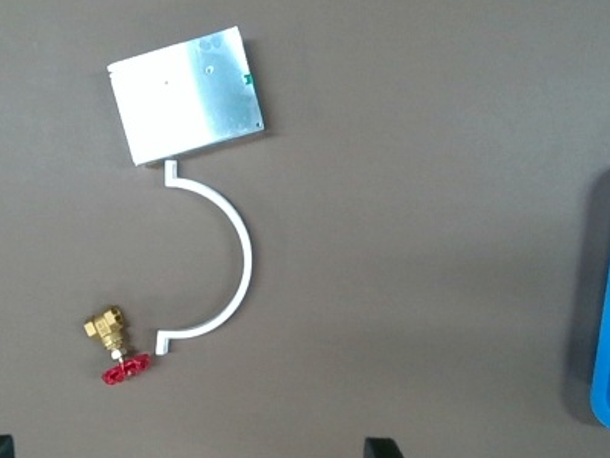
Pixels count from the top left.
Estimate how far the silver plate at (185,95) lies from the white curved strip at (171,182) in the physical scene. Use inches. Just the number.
3.4
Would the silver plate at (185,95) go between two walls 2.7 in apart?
No
